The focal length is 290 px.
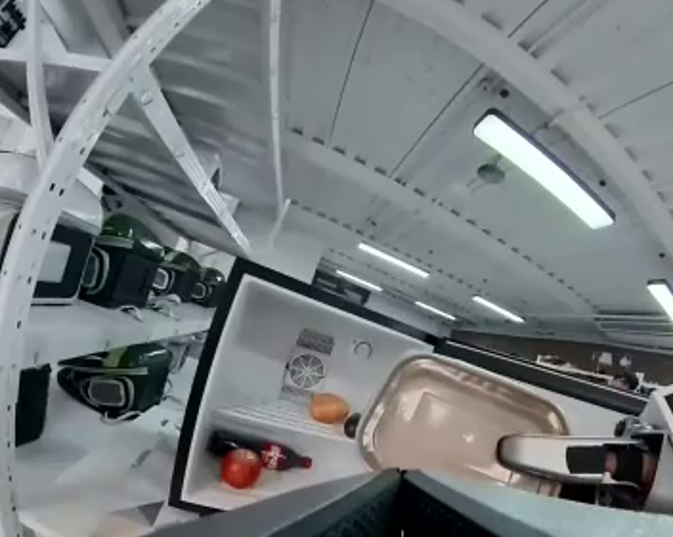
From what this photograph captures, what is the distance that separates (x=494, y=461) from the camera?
173 millimetres

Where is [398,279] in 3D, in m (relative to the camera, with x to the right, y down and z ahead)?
(1.032, 0.176, 4.778)

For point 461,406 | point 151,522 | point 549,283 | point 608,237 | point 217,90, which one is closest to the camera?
point 461,406

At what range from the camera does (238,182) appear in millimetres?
1931

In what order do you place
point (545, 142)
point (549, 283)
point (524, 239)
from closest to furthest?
point (545, 142), point (524, 239), point (549, 283)

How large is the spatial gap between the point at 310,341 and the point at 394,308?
166.57 inches

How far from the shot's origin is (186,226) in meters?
1.634

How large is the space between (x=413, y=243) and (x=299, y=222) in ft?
6.787

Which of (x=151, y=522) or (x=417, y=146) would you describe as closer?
(x=151, y=522)

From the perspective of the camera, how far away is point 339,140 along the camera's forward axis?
9.436ft

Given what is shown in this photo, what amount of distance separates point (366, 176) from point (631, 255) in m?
2.861

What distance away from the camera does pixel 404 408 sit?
229 mm

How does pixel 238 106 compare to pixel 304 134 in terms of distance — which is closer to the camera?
pixel 238 106

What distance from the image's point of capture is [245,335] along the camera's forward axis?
64.7 centimetres

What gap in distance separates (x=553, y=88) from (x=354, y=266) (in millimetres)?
3986

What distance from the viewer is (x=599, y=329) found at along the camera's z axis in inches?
126.12

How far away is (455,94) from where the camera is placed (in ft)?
5.746

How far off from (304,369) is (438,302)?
4347mm

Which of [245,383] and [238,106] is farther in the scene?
[238,106]

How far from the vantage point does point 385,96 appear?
208.2 centimetres

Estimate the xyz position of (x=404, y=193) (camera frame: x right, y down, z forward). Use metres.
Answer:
(0.715, -0.830, 3.119)

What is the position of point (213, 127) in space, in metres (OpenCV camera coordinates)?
(-0.592, -0.679, 1.348)

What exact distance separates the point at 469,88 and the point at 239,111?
1409 millimetres
